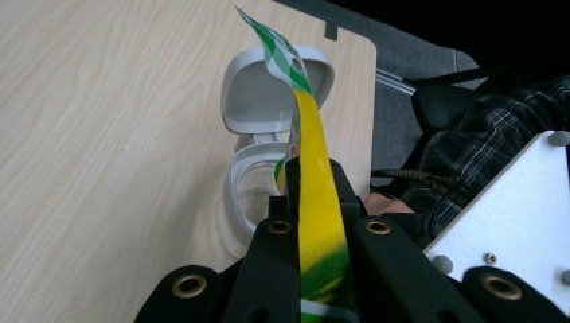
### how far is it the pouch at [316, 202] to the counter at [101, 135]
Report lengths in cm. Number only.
30.3

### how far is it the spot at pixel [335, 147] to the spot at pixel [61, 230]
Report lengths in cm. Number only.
30.1

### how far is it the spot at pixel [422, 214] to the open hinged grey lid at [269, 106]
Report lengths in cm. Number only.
17.5

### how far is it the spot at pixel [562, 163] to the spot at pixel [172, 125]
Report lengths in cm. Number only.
32.2

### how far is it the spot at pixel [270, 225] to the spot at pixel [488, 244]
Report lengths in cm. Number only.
8.5

